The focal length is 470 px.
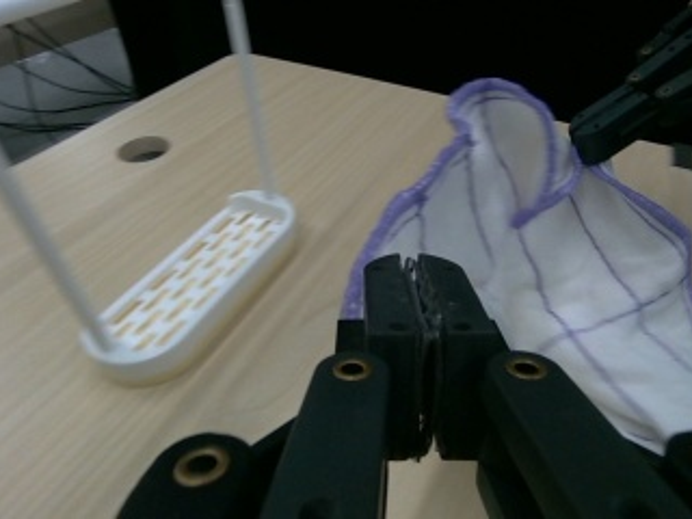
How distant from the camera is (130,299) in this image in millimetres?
304

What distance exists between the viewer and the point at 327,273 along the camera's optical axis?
33.6 cm

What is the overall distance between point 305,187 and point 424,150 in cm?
12.6

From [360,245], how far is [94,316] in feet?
0.600

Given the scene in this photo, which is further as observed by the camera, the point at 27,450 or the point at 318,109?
the point at 318,109

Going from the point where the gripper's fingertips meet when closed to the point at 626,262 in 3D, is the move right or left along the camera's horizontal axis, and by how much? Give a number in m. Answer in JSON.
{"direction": "right", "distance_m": 0.141}

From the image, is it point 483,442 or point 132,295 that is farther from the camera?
point 132,295

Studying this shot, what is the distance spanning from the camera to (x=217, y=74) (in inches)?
23.44

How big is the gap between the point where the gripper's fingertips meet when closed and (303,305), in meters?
0.209

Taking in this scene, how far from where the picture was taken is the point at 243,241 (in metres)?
0.345

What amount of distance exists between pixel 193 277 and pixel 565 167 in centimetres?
23.9

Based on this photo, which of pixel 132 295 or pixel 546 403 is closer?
pixel 546 403

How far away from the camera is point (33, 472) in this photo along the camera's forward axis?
241 millimetres

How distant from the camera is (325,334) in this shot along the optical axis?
11.69 inches

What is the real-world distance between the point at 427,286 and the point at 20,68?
2402 millimetres

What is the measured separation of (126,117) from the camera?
0.513 m

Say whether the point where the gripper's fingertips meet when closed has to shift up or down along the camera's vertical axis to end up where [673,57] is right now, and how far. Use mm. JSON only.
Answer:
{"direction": "up", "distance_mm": 117}

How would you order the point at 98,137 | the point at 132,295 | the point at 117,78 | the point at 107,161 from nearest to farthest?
the point at 132,295, the point at 107,161, the point at 98,137, the point at 117,78

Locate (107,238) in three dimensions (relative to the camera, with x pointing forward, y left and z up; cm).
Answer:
(36.9, 18.3, 1.6)

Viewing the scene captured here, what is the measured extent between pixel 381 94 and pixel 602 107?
0.331 m

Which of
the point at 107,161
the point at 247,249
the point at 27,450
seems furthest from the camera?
the point at 107,161

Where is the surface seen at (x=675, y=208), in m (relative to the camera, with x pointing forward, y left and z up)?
(0.377, -0.277, 0.043)

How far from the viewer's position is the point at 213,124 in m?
0.499

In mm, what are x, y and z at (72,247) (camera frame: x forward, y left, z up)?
(363, 205, 9)

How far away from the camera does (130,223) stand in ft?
1.256

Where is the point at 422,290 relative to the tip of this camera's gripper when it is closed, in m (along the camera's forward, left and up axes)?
(-0.017, 0.000, 0.001)

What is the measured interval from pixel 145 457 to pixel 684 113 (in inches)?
12.84
